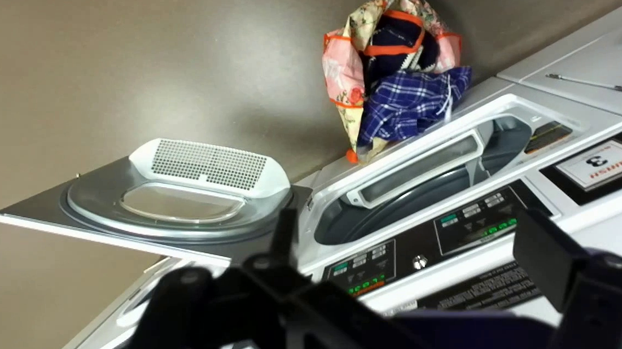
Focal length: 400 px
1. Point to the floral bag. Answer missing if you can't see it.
(x=342, y=70)
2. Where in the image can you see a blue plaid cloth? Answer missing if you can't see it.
(x=409, y=103)
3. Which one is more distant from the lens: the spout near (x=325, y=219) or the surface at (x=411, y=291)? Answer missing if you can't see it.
missing
